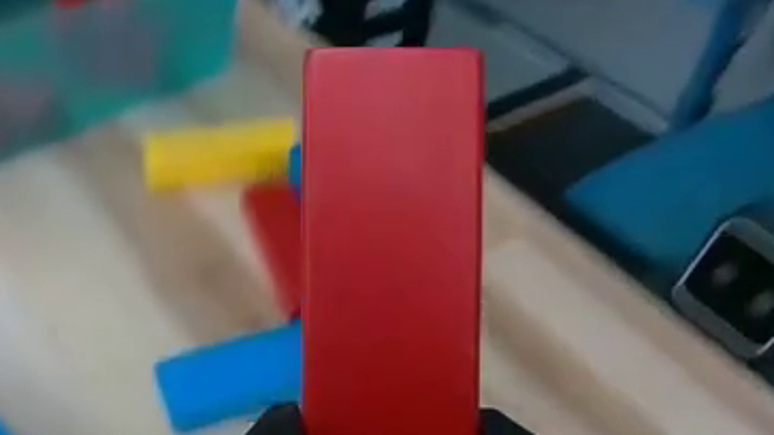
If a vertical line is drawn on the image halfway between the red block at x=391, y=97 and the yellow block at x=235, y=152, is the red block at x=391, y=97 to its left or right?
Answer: Right
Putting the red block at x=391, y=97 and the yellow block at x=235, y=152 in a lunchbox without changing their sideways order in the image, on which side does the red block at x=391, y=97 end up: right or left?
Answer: Right
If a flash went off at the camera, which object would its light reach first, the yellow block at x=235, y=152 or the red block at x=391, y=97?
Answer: The red block
